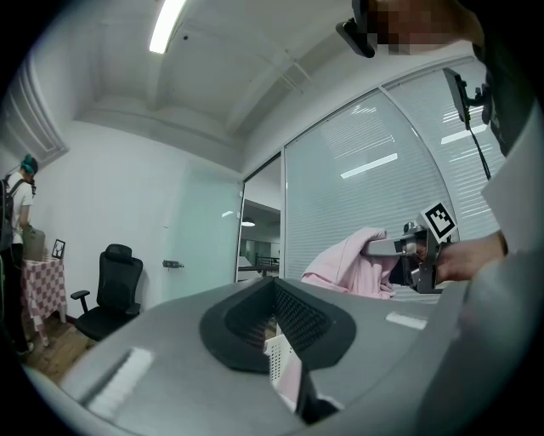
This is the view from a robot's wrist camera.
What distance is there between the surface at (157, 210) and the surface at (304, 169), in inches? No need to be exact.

67 inches

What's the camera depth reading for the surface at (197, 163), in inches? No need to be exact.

65 inches

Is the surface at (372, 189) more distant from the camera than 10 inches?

yes

